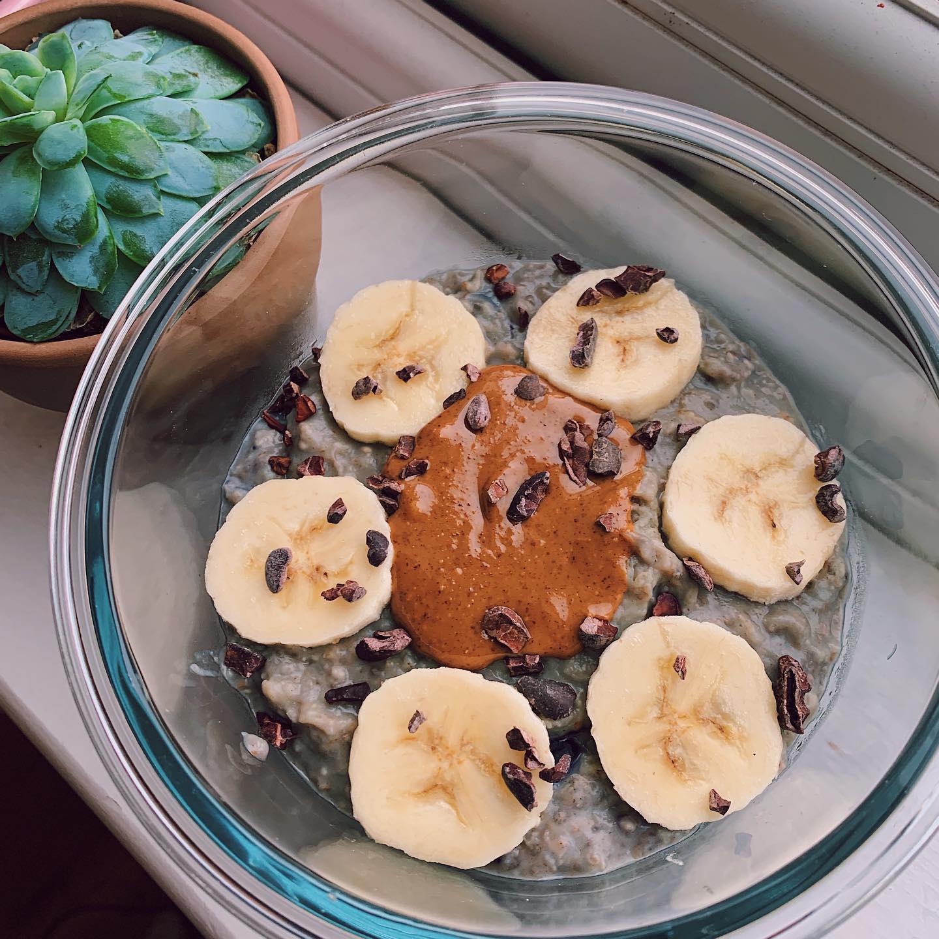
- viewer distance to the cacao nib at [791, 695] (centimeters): 25.1
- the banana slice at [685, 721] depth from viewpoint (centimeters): 25.1
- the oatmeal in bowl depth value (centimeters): 25.5
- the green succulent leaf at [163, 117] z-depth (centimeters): 25.4
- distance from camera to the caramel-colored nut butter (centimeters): 25.5
